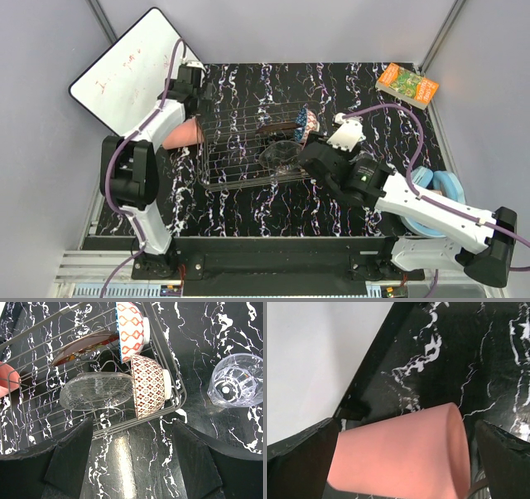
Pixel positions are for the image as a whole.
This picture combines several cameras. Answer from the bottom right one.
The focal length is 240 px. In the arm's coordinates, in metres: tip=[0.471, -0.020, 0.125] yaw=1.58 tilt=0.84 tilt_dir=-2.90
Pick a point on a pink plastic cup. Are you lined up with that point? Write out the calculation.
Pink plastic cup: pixel (403, 457)
Going straight down, the gripper lands at: (424, 414)
Offset right in the image ≈ -0.014 m
Offset up in the image ≈ -0.035 m
Image right, in the arm's axes = (cos(yaw), sin(yaw)) = (cos(1.58), sin(1.58)) = (-0.009, 1.000)
Image up, in the arm's axes = (-sin(yaw), cos(yaw)) = (-1.000, -0.009)
Move = offset right · image right + offset up · image up = -0.014 · (-0.009, 1.000) + (-0.035) · (-1.000, -0.009) = (0.035, -0.014) m
Target = tip + move = (0.471, -0.020) + (0.035, -0.014) = (0.506, -0.034) m
Distance to move = √(0.035² + (-0.014)²) = 0.038 m
Lined up (within 0.02 m)? 0.038 ≥ 0.02, so no
